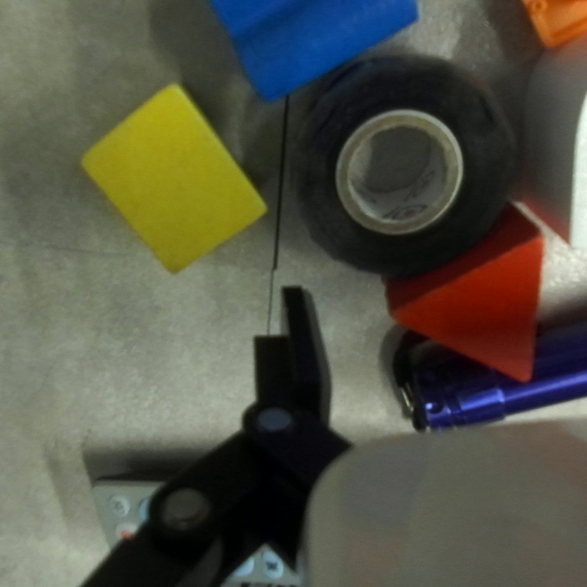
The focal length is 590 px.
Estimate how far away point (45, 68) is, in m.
0.172
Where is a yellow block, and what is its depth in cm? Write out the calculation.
Location: (174, 180)
Edges: (125, 118), (222, 242)
Size in the image = sqrt((222 - 125)^2 + (242 - 118)^2) = 157 px
True size ≈ 4.0 cm
Depth = focal length * true size / size in the image = 590 * 4.0 / 157 = 15.0 cm
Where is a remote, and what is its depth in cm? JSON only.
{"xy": [120, 501], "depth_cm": 22.0}
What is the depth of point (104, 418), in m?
0.228
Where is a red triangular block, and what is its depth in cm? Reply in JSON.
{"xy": [484, 298], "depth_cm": 14.9}
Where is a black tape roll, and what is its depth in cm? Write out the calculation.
Location: (487, 162)
Edges: (373, 272), (434, 57)
Size in the image = sqrt((434 - 373)^2 + (272 - 57)^2) = 223 px
True size ≈ 5.5 cm
Depth = focal length * true size / size in the image = 590 * 5.5 / 223 = 14.6 cm
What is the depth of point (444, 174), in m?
0.149
